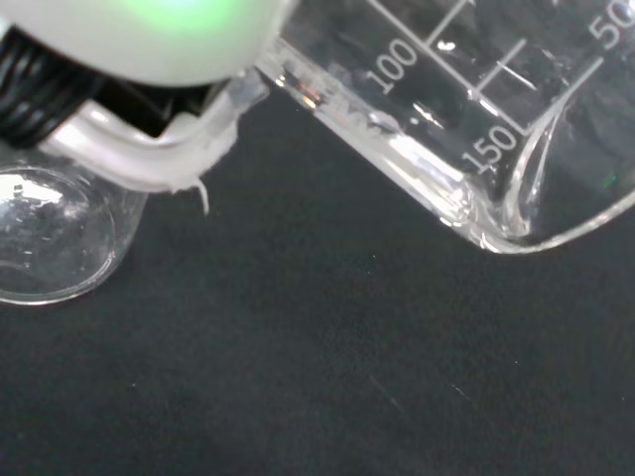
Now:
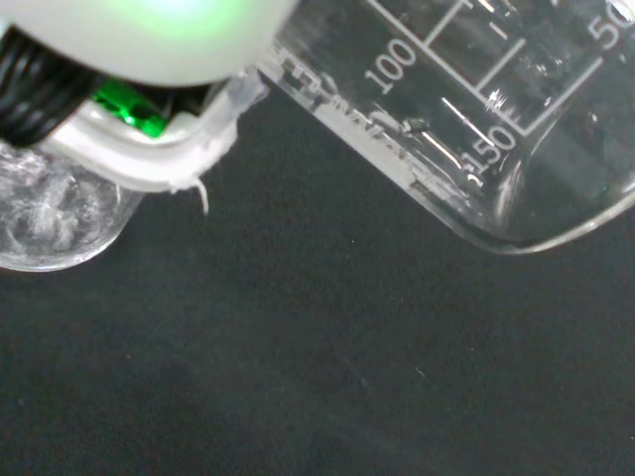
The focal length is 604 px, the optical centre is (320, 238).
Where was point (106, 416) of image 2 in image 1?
[111, 449]
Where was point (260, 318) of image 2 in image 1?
[275, 340]
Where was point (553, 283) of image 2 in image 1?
[604, 288]
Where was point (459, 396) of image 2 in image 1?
[505, 413]
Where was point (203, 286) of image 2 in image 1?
[213, 309]
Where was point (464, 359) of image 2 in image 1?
[508, 373]
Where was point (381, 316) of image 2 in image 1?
[410, 332]
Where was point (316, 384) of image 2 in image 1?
[340, 406]
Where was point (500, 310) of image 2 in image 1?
[545, 320]
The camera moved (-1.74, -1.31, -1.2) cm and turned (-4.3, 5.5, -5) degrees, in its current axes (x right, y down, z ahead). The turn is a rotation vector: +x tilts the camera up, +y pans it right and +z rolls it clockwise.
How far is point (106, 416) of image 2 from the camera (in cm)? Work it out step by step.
Match in image 1: (111, 449)
Lens distortion: small
With the camera's turn undone = (111, 449) rotated by (4.3, -5.5, 5) degrees = (33, 385)
Shift in x = 33 - 106 = -73 px
Pixels from centre = 33 - 320 = -287 px
Depth = (focal length * move right - pixels from centre * move ahead) / shift = (604 * (-1.74) - (-287) * (-1.2)) / (-73) = (-1050.96 - 344.4) / (-73) = -1395.36 / (-73) = 19.1 cm
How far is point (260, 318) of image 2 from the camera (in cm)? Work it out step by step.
Match in image 1: (275, 340)
Lens distortion: small
With the camera's turn undone = (275, 340) rotated by (4.3, -5.5, 5) degrees = (210, 288)
Shift in x = 210 - 260 = -50 px
Pixels from centre = 210 - 320 = -110 px
Depth = (focal length * move right - pixels from centre * move ahead) / shift = (604 * (-1.74) - (-110) * (-1.2)) / (-50) = (-1050.96 - 132) / (-50) = -1182.96 / (-50) = 23.7 cm
